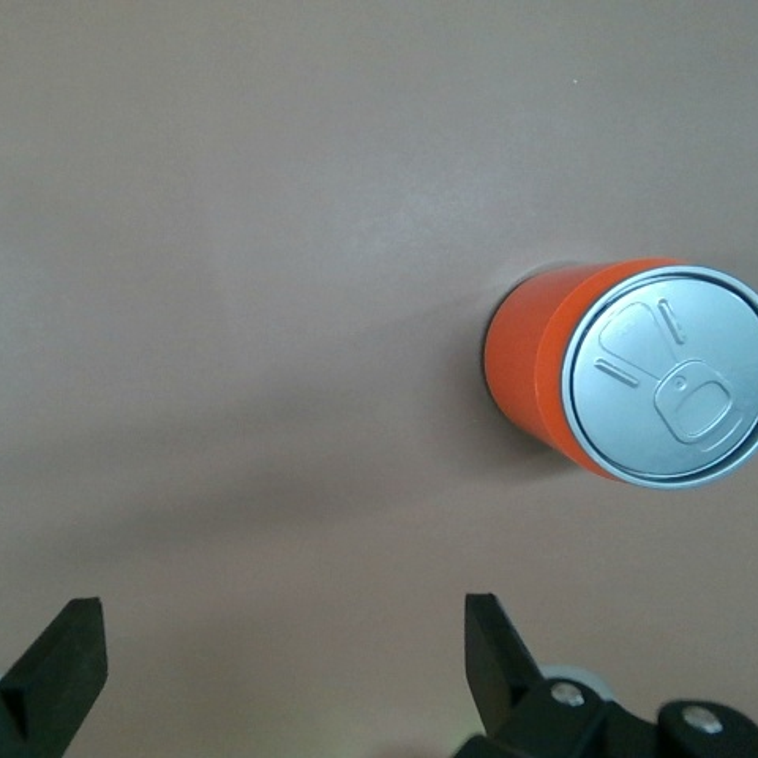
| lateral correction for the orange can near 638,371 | right |
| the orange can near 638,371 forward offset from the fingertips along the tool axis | 28.8 centimetres |
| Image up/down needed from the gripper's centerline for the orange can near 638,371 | up |
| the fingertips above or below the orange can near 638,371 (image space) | below |
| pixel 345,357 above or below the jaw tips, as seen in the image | above |
